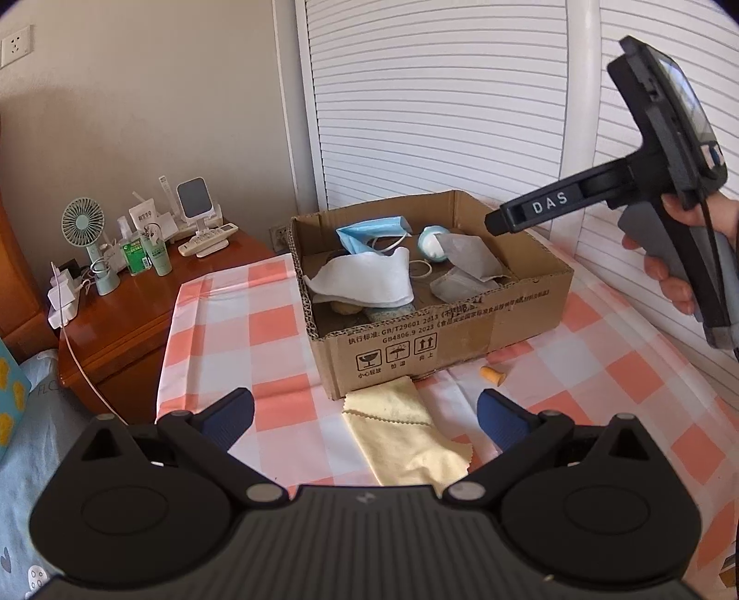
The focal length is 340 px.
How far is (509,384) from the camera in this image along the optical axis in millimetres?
293

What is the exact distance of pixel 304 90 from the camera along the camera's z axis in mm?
859

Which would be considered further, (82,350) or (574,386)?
(82,350)

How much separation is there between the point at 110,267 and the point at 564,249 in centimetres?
88.6

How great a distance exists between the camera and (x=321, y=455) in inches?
10.08

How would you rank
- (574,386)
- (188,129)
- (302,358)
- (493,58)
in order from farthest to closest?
(188,129) > (493,58) > (302,358) > (574,386)

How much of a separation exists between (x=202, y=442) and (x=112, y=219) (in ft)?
2.99

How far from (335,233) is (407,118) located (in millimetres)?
386

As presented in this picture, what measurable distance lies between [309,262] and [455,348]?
24.5 cm

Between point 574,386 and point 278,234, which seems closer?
point 574,386

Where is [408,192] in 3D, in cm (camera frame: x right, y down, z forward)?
(10.0, -27.7, 77.1)

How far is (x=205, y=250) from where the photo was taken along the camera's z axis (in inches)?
25.89

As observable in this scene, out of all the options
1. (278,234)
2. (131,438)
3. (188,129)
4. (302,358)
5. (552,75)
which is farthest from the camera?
(278,234)

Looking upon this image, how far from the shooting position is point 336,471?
0.24 metres

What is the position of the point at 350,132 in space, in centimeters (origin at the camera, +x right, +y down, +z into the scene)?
(-4.1, -46.5, 81.7)

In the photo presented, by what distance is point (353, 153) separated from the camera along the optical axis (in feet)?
2.80

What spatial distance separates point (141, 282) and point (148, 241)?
0.10 m

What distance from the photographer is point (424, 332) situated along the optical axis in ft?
0.89

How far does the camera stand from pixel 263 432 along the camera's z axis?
274mm

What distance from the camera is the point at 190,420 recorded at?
0.290 feet

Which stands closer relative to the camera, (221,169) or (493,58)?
(493,58)

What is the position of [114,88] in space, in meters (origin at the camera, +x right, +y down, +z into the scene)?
(-0.612, -0.539, 0.532)

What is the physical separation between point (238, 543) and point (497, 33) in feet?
2.18
